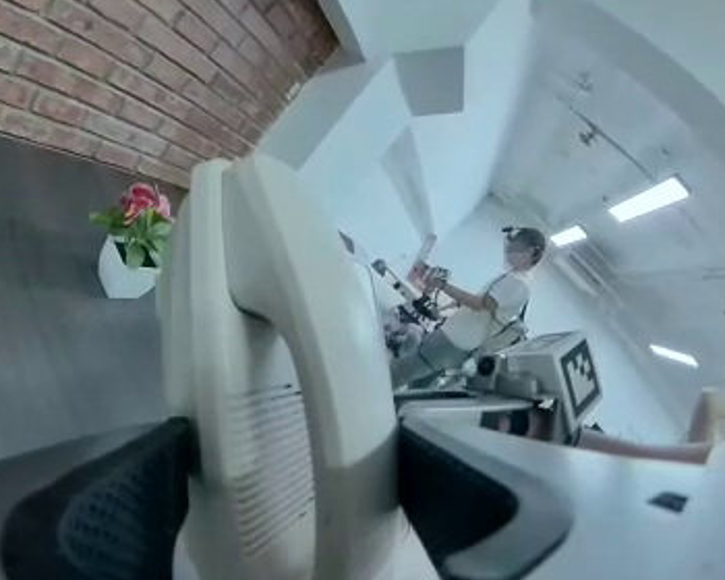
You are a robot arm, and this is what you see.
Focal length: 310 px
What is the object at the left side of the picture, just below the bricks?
It is a potted plant with pink-red flowers in a white pot.
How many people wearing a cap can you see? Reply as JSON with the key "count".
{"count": 1}
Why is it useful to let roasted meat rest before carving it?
Resting helps the meat hold on to its juices, so less runs out when it is cut.
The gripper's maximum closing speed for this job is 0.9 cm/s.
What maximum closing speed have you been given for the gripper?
0.9 cm/s
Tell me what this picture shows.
A large off-white plastic object with a curved handle sits between dark gripper fingers, in a bright room with a brick-patterned surface, a plant and a person in the background.
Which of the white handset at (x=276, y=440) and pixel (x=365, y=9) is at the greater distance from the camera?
pixel (x=365, y=9)
